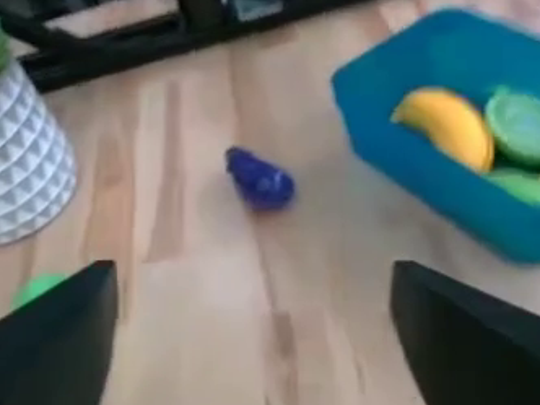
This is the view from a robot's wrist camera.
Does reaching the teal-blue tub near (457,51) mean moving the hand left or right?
right
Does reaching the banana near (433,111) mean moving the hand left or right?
right
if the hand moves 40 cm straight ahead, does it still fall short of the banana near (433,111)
no
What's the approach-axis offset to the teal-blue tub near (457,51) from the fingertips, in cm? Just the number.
34
